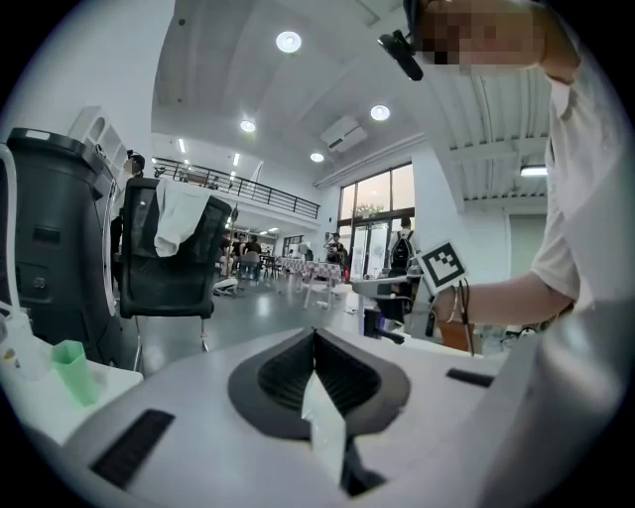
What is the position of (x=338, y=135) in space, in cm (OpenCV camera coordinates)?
(71.3, -382.6, 405.4)

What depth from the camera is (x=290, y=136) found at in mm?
4827

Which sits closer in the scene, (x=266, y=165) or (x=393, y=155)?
(x=393, y=155)

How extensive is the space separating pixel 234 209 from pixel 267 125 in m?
4.12

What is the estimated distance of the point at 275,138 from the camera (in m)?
4.93

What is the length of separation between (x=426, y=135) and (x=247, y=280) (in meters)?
4.48

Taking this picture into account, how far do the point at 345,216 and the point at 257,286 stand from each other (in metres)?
4.54

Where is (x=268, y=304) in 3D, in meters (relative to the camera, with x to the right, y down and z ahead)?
(-0.753, 0.782, 2.212)

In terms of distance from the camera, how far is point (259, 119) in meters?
4.04

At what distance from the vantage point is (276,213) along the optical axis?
19.314 feet

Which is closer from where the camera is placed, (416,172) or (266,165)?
(416,172)

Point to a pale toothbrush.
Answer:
(322,421)

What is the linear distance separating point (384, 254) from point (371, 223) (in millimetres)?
1230

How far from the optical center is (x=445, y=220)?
2.99 metres

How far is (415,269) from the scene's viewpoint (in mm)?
219

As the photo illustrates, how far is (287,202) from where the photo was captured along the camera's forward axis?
6174 millimetres

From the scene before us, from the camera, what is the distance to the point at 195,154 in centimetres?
406.7

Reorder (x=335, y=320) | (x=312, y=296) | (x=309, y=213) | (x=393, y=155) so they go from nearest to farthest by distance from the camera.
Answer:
(x=335, y=320)
(x=312, y=296)
(x=393, y=155)
(x=309, y=213)
